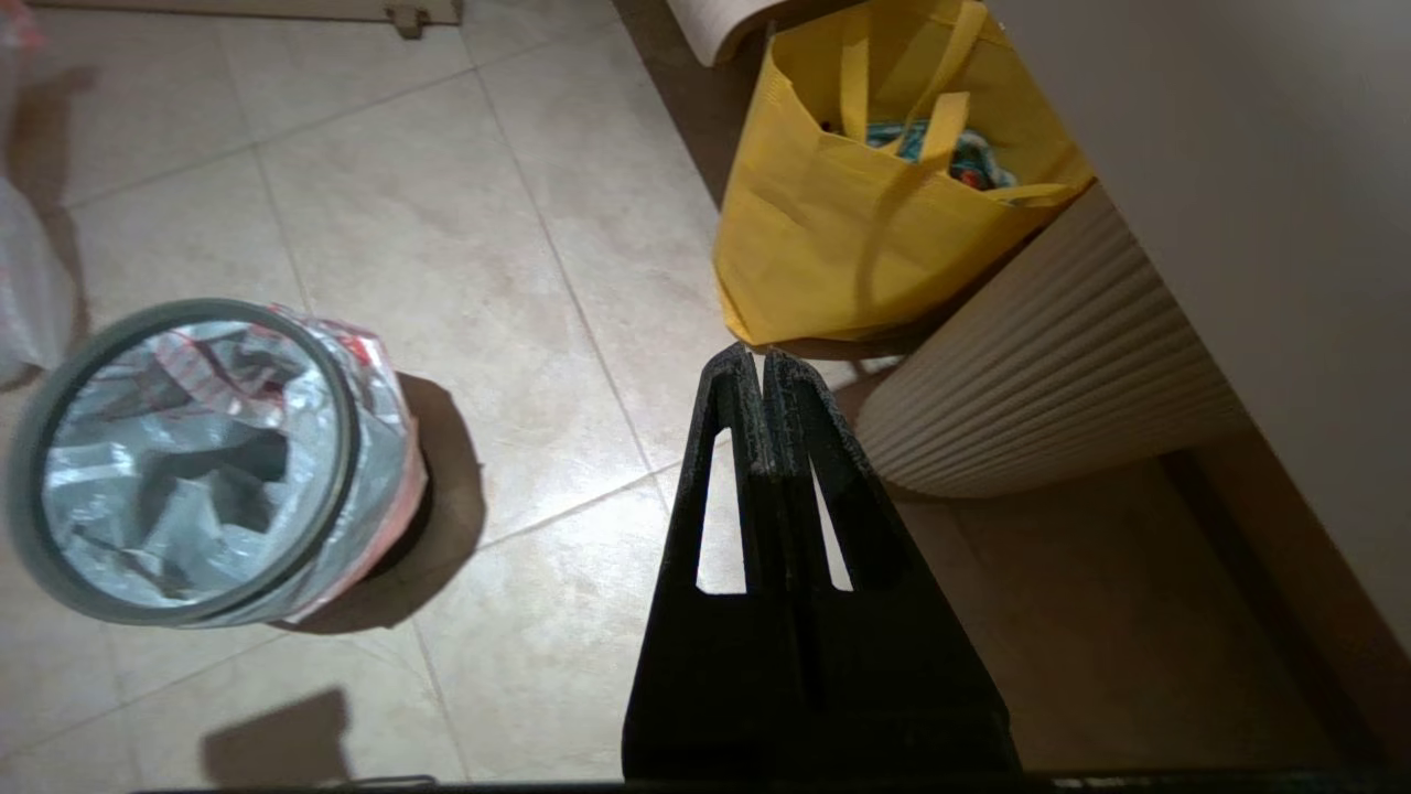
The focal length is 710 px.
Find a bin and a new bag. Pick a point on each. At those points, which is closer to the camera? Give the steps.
Bin: at (34, 463), depth ≈ 54.1 cm
New bag: at (187, 441), depth ≈ 62.7 cm
Depths: 54.1 < 62.7
Answer: bin
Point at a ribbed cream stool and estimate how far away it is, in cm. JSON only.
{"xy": [1047, 375], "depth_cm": 42.9}
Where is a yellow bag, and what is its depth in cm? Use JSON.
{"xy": [872, 210], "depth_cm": 59.4}
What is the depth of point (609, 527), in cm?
80.5
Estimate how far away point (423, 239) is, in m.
0.883
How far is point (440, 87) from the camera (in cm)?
93.1
